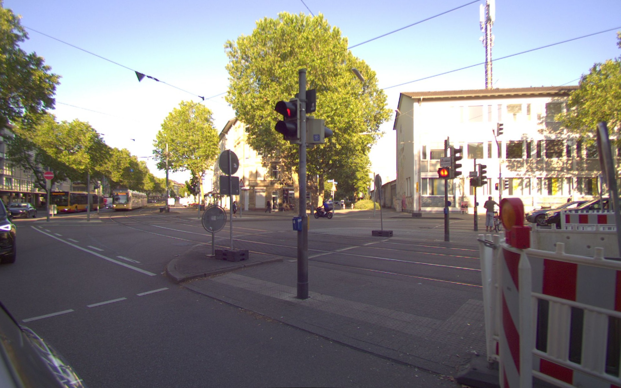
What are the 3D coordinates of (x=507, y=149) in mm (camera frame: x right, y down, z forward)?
(22410, -4654, 35756)

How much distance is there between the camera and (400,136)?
4310 centimetres

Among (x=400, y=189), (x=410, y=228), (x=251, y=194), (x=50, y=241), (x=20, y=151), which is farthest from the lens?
(x=20, y=151)

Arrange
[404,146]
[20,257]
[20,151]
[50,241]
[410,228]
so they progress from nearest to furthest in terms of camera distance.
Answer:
[20,257] < [50,241] < [410,228] < [404,146] < [20,151]

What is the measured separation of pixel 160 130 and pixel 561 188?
2264 inches

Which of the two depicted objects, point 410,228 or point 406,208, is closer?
point 410,228

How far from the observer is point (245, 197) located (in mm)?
49635

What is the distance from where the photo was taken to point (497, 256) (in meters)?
8.56

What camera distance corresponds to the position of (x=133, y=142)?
21.2m

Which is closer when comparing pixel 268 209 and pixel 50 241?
pixel 50 241

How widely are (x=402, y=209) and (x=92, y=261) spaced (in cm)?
3838

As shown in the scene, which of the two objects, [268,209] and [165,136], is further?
[165,136]

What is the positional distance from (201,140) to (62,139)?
27.9 metres

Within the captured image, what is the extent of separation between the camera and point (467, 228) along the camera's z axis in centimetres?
1834

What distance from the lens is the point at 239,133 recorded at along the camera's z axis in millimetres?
52488

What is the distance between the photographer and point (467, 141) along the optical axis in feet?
111

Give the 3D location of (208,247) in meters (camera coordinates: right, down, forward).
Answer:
(-3.22, 1.76, 10.71)

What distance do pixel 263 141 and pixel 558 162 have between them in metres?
29.7

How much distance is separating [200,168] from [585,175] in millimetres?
50836

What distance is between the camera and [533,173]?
108ft

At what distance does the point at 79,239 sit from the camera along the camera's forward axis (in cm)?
1281

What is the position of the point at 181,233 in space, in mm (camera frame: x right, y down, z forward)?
(-6033, 1932, 15704)

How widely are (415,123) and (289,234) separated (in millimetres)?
24855
